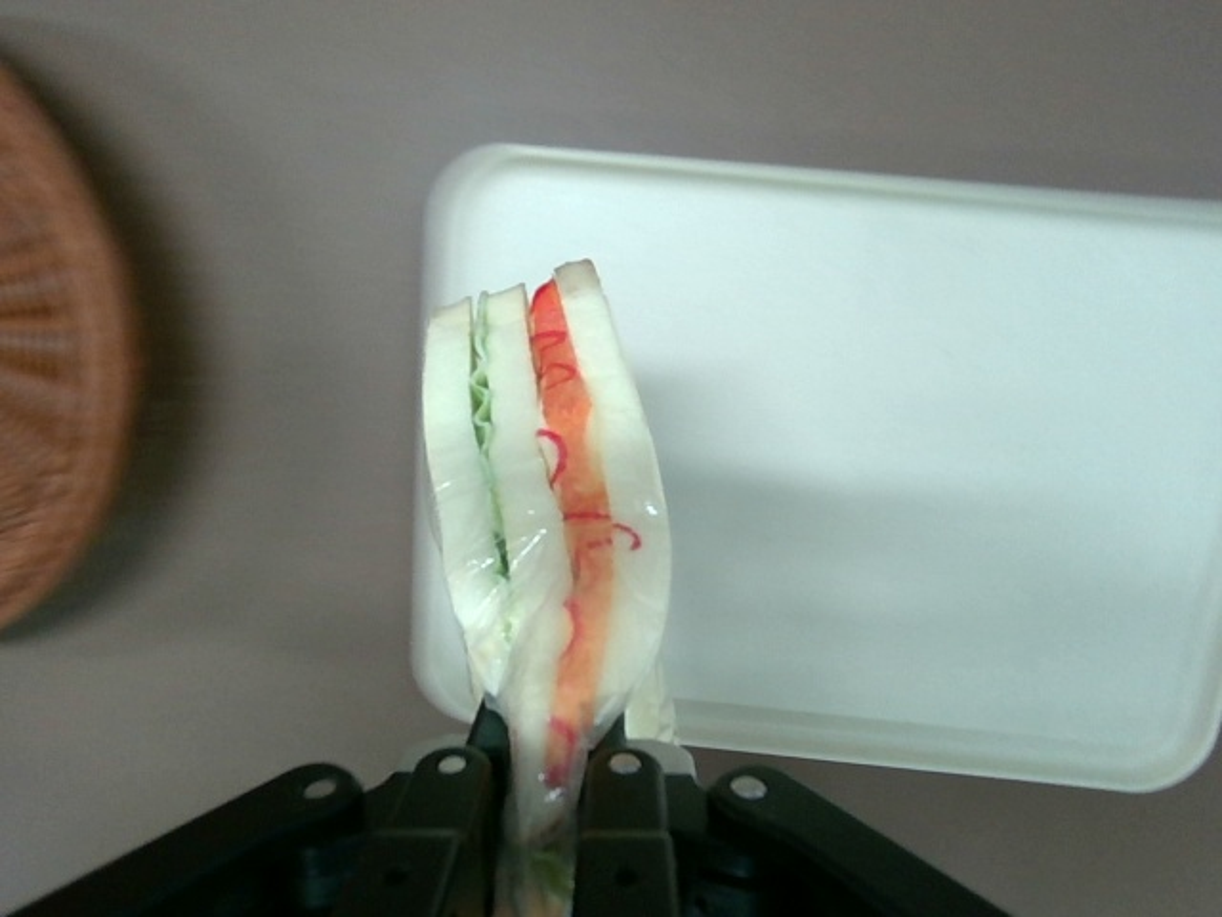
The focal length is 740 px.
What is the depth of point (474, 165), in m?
0.322
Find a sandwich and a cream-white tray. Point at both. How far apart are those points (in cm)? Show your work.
Sandwich: pixel (545, 516), depth ≈ 14.7 cm
Cream-white tray: pixel (917, 440), depth ≈ 33.4 cm
Difference across the image ≈ 15.2 cm
Depth difference = 33.4 - 14.7 = 18.7 cm
Straight-line distance = √(difference across the image² + depth difference²) = √(15.2² + 18.7²) = 24.1 cm
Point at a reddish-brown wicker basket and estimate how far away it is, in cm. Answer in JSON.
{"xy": [50, 440], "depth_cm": 33.9}
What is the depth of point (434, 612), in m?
0.363
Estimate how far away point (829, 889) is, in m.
0.089
